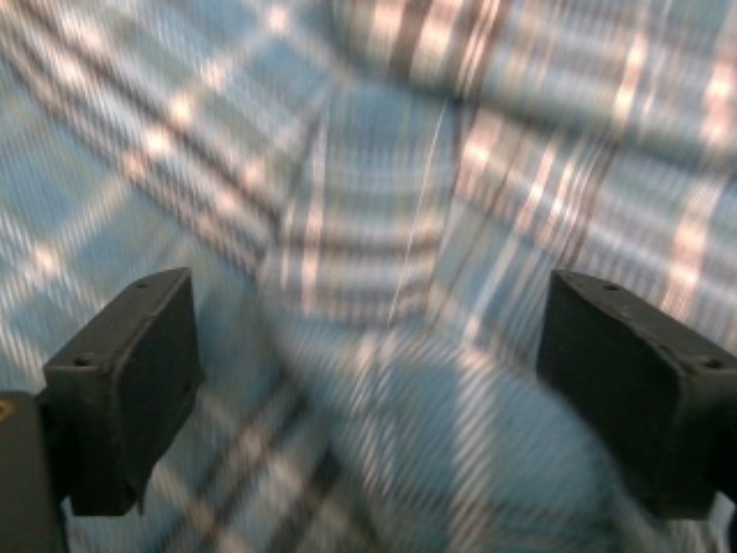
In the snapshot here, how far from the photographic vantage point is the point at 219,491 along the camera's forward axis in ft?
0.343

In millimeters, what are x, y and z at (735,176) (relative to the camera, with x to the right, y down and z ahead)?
(105, -29, 151)

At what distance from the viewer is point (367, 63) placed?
13.9 centimetres

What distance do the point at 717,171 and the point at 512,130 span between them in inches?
2.37

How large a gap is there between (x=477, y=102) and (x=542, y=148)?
0.023 metres

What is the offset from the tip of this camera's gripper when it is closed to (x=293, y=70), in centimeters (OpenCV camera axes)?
(-2.1, -6.4, 2.3)

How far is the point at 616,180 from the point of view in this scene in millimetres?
147

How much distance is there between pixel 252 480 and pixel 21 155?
0.312ft

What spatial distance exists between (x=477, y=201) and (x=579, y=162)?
34 millimetres

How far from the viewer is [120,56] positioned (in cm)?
12.7

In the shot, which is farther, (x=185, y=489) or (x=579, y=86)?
(x=579, y=86)

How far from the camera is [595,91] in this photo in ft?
0.477

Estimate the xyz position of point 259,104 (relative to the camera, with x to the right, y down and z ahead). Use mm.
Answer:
(-29, -46, 132)

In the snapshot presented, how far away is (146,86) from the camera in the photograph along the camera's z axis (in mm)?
126

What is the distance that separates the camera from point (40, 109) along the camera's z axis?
11.9cm

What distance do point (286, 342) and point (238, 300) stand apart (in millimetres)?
19

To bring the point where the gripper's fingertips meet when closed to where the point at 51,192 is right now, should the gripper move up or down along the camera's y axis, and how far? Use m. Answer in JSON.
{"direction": "up", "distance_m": 0.028}

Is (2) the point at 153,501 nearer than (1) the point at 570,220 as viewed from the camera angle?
Yes

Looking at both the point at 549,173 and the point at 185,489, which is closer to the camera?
the point at 185,489

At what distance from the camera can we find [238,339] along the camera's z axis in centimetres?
10.0

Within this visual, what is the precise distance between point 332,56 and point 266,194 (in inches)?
1.84

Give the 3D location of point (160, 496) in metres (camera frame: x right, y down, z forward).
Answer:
(-0.041, 0.044, 0.096)

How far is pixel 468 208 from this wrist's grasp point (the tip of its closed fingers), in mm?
39

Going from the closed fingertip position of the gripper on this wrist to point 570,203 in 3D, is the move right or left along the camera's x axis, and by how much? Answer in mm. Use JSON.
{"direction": "right", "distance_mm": 55}

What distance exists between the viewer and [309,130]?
132 millimetres
